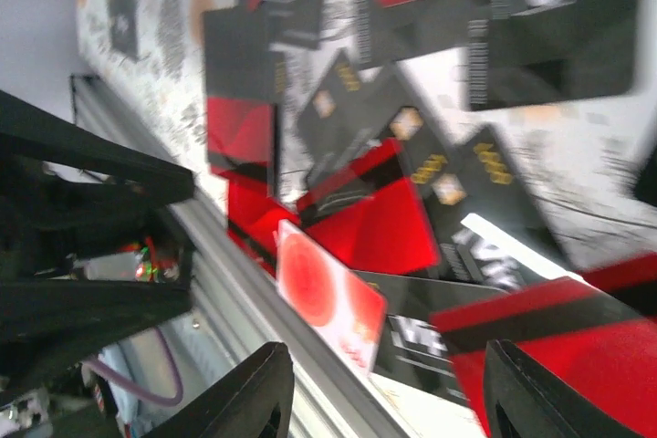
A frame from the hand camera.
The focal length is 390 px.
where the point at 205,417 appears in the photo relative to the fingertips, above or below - below
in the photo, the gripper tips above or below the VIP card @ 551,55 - below
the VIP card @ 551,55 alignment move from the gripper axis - right by 0.046 m, up by 0.067 m
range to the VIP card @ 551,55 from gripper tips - 0.099 m
